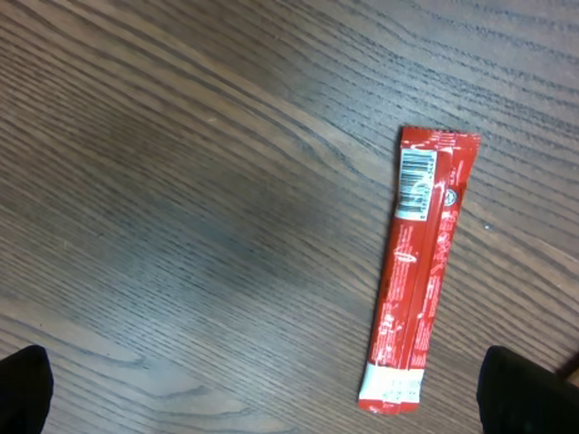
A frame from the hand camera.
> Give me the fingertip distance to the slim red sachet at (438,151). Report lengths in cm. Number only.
14.2
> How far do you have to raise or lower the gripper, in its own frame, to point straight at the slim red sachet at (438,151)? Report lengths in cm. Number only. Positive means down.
-2.1
